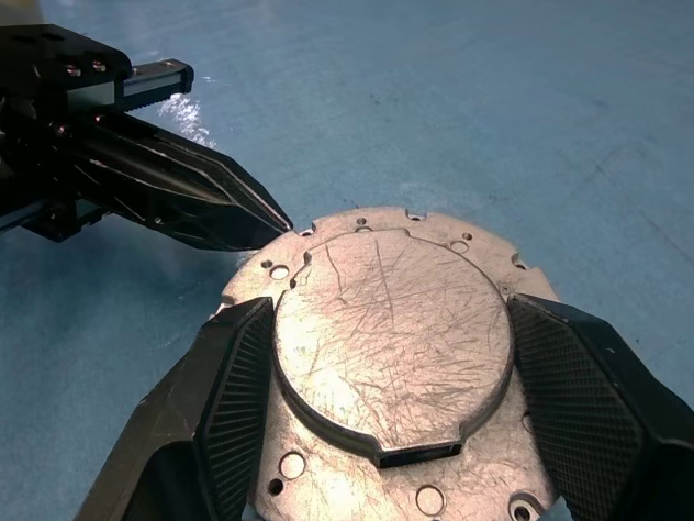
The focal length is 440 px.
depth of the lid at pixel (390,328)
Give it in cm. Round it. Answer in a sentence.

The distance from the camera to the lid at pixel (390,328) is 10 cm.

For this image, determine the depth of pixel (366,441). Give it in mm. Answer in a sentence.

The camera is separated from pixel (366,441) by 82 mm.

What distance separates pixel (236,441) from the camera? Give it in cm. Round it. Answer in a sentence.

From the viewpoint of this photo, pixel (236,441) is 7 cm away.

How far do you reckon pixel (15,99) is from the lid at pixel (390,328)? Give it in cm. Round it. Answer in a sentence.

The distance of pixel (15,99) from the lid at pixel (390,328) is about 12 cm.

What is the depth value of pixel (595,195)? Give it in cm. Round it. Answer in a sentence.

Measured from the camera, pixel (595,195) is 19 cm away.

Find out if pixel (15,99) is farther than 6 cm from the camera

yes

